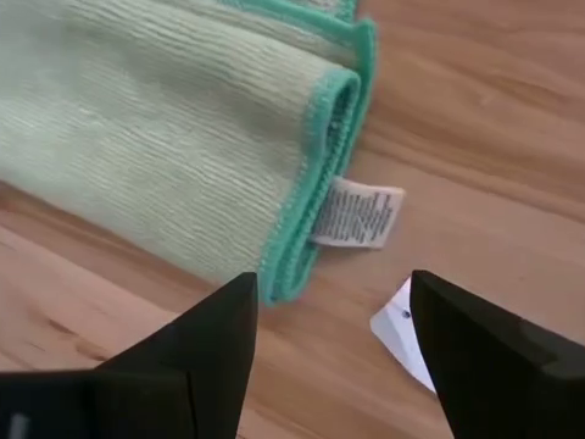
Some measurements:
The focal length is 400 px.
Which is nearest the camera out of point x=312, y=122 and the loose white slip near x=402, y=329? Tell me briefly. Looks like point x=312, y=122.
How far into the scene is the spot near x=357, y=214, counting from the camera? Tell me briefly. Approximately 13.4 centimeters.
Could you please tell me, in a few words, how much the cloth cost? Sorry, the photo can't show its price.
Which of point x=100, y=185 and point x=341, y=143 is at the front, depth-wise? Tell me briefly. Pretty sure it's point x=341, y=143.
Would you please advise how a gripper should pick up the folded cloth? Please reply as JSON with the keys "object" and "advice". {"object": "folded cloth", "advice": "Pinch the folded layers together and lift gently so that it stays folded, avoiding pulling on the sewn label."}
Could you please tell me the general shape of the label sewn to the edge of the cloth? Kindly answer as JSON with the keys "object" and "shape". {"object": "label on the cloth", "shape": "rectangular"}
